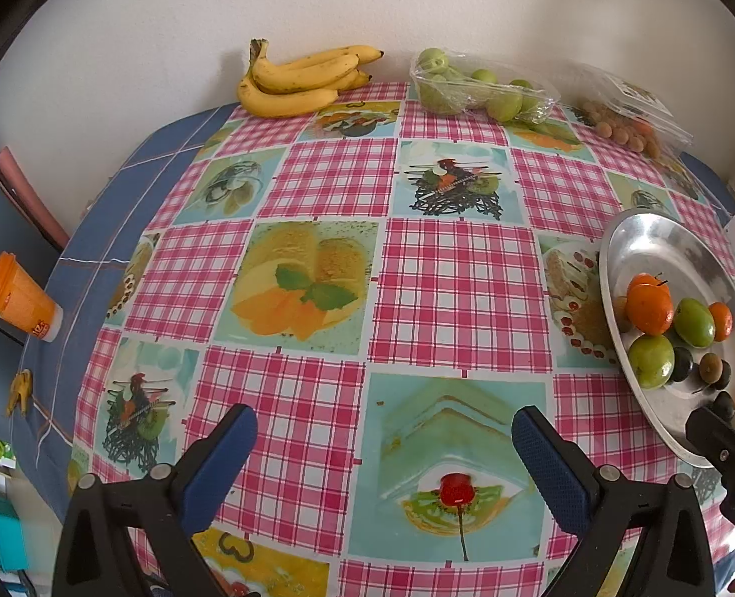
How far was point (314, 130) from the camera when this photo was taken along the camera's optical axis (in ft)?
1.118

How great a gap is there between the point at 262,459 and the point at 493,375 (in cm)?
15.6

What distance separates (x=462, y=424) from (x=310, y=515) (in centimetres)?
10.6

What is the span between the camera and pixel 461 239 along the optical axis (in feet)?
0.759

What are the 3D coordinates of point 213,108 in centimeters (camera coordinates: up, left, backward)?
(38.6, 31.4, -47.8)

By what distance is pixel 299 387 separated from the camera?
0.619 ft

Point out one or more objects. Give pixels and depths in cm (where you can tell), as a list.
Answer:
- bananas (297, 81): 34.3 cm
- metal dish (642, 244): 20.1 cm
- bench (327, 284): 22.6 cm
- orange cup (19, 299)

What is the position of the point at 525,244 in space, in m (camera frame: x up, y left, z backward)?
(0.045, -0.127, -0.222)

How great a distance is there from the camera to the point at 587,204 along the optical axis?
0.788ft

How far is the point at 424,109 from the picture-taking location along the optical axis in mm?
347

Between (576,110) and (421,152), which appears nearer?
(421,152)

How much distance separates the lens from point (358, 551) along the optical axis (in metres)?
0.132

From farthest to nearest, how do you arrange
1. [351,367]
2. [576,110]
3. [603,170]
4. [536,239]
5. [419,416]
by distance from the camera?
[576,110]
[603,170]
[536,239]
[351,367]
[419,416]

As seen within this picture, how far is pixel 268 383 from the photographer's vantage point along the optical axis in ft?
0.631

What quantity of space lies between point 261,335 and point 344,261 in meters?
0.083

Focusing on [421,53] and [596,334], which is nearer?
[596,334]

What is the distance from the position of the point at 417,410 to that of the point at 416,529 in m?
0.073

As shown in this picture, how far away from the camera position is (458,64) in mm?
337
